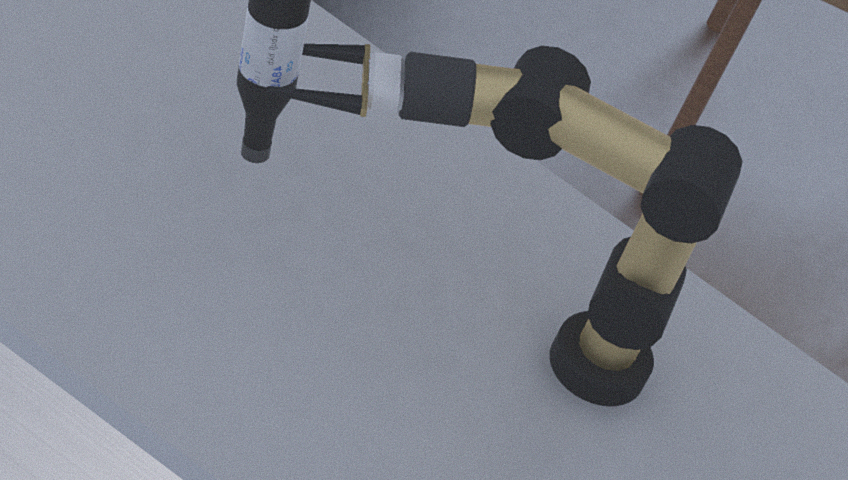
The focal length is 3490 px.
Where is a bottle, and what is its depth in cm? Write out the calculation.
Position in the image: (268, 67)
Edge pixels: (237, 74), (296, 83)
Size in pixels = sqrt((296 - 237)^2 + (83 - 74)^2) = 60 px
Physical size ≈ 5.9 cm
Distance from the camera = focal length * physical size / size in pixels = 3490 * 5.9 / 60 = 343.2 cm
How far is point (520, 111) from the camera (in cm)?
343.6
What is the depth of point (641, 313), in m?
3.44
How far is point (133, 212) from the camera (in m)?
3.52
